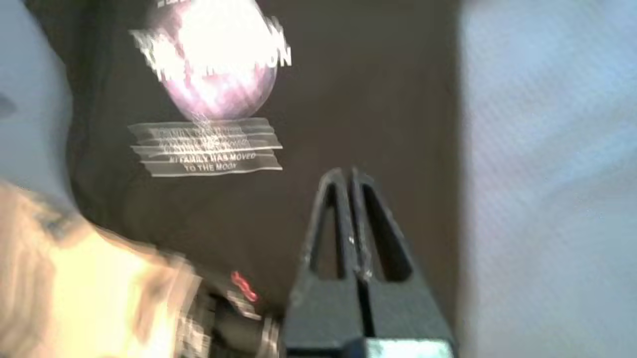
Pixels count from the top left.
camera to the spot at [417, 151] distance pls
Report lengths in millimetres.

297 millimetres.

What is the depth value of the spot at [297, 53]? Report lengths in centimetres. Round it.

31 centimetres.

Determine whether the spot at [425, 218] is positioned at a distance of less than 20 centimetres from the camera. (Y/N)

N.

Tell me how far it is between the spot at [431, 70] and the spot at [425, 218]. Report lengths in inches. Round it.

5 inches.

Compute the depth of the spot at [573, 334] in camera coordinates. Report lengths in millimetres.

281 millimetres.

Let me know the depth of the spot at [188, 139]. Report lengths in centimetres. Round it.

35 centimetres.

